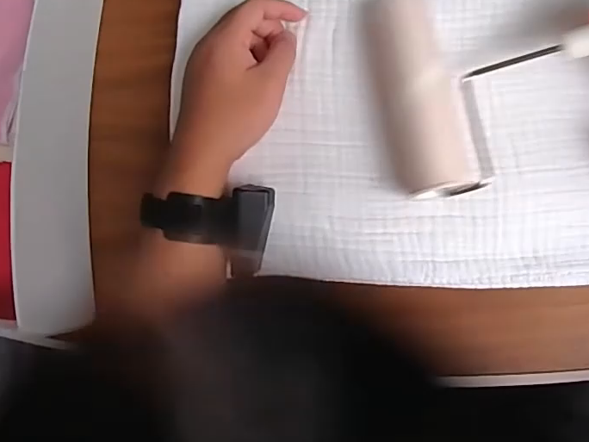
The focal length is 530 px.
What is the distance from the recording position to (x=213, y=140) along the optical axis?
15.11 inches

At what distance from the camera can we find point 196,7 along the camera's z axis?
0.44 meters

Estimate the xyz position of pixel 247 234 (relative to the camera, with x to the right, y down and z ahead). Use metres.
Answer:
(-0.036, 0.010, 0.400)

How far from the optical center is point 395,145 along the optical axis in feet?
1.28

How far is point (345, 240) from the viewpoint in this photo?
0.41m

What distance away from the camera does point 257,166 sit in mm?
429

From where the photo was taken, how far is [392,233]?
0.40 m

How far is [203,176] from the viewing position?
389mm

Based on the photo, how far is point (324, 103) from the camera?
424mm

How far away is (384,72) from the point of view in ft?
1.30
